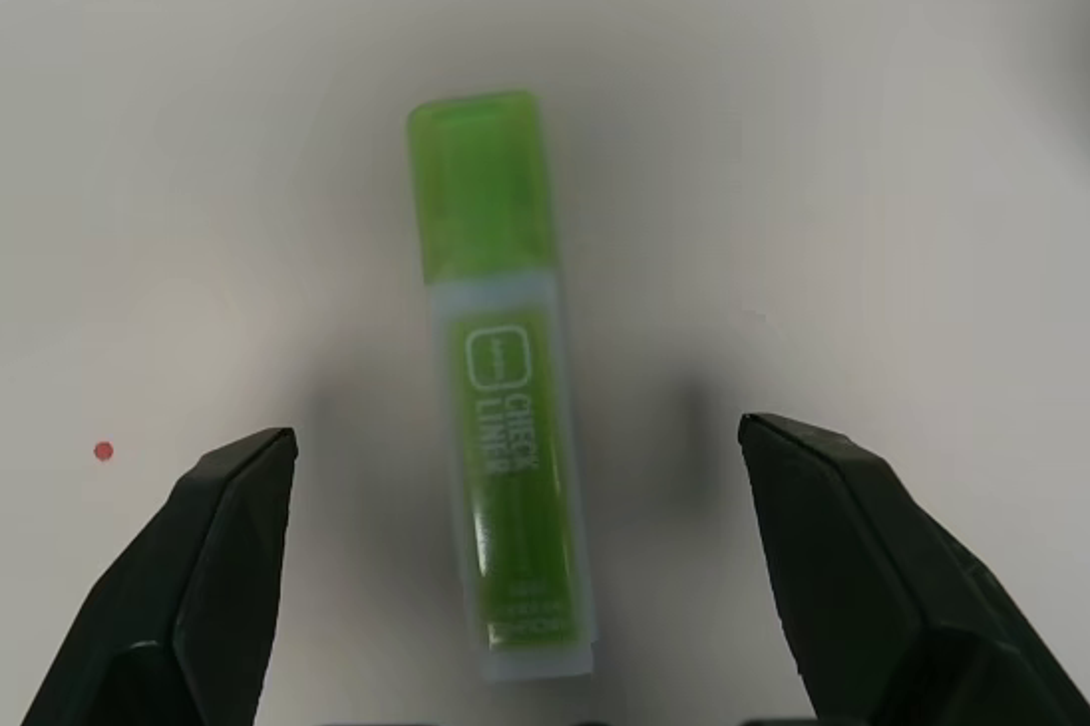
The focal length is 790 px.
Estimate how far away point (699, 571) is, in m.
0.150
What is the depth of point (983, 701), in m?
0.072
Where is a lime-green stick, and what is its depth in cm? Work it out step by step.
Location: (508, 462)
Opposite edges: (471, 97), (536, 678)
Apparent size = sqrt((536 - 471)**2 + (678 - 97)**2) = 585 px
True size ~ 10.6 cm
Depth = focal length * true size / apparent size = 790 * 10.6 / 585 = 14.3 cm
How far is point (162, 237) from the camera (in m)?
0.161
